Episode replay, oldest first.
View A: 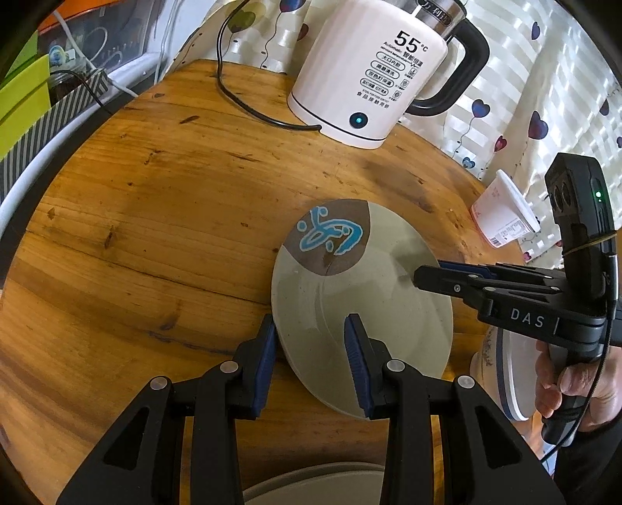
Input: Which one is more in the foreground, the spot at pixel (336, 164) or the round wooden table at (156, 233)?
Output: Between the spot at pixel (336, 164) and the round wooden table at (156, 233), the one that comes first in depth is the round wooden table at (156, 233).
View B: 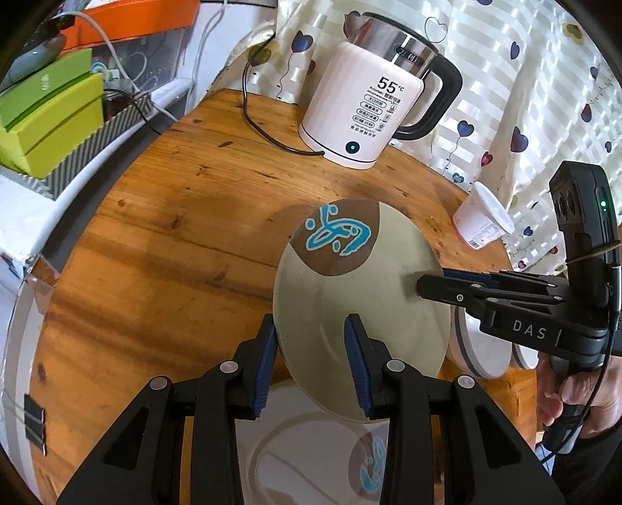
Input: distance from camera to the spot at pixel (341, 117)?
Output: Along the camera's viewing axis, the spot at pixel (341, 117) is 0.284 metres out.
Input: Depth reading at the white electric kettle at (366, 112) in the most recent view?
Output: The range from the camera to the white electric kettle at (366, 112) in the most recent view is 0.270 metres.
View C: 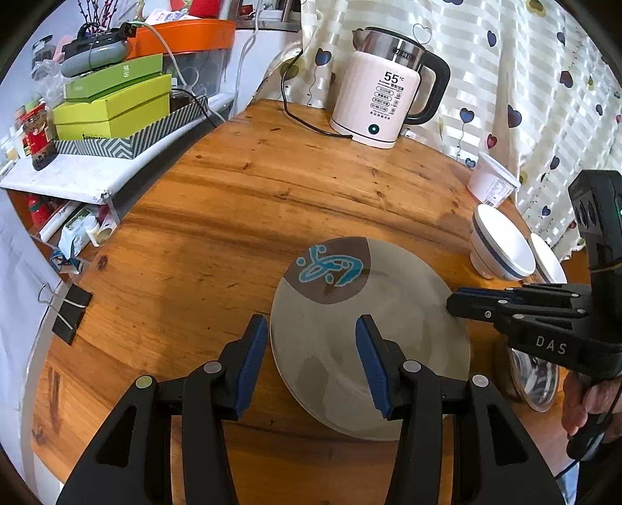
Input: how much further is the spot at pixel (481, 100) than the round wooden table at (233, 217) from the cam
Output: The difference in camera distance, the spot at pixel (481, 100) minus the round wooden table at (233, 217), is 0.194 metres.
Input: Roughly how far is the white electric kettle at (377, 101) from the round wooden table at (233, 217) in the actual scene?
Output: Between the white electric kettle at (377, 101) and the round wooden table at (233, 217), the distance is 0.333 metres.
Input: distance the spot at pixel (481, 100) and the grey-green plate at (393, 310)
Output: The vector from the spot at pixel (481, 100) to the grey-green plate at (393, 310) has a length of 0.679 metres.
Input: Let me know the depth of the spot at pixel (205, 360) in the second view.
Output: As far as I can tell, the spot at pixel (205, 360) in the second view is 0.155 metres from the camera.
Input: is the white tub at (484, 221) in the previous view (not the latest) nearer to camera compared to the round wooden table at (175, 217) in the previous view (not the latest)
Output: nope
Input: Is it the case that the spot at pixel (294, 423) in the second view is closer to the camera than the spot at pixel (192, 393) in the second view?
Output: nope
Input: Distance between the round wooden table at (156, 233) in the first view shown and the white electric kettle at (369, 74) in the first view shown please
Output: Between the round wooden table at (156, 233) in the first view shown and the white electric kettle at (369, 74) in the first view shown, the distance is 0.237 metres.
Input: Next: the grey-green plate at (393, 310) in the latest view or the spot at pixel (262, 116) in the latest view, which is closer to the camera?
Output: Between the grey-green plate at (393, 310) in the latest view and the spot at pixel (262, 116) in the latest view, the lens is nearest to the grey-green plate at (393, 310) in the latest view.
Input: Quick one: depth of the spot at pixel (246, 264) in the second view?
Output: The camera's distance to the spot at pixel (246, 264) in the second view comes out to 0.207 metres.
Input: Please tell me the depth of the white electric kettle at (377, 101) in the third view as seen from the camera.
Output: Looking through the camera, the white electric kettle at (377, 101) in the third view is about 0.343 metres away.
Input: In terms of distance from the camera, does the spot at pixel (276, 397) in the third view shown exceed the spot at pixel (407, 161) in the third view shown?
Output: nope
